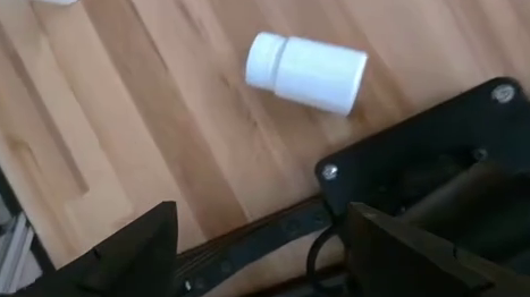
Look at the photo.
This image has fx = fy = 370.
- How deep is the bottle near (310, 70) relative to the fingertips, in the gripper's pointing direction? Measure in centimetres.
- Around 13.0 cm
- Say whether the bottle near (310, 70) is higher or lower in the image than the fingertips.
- Higher
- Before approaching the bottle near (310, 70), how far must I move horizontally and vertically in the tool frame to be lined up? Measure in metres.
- Right by 0.035 m and up by 0.024 m
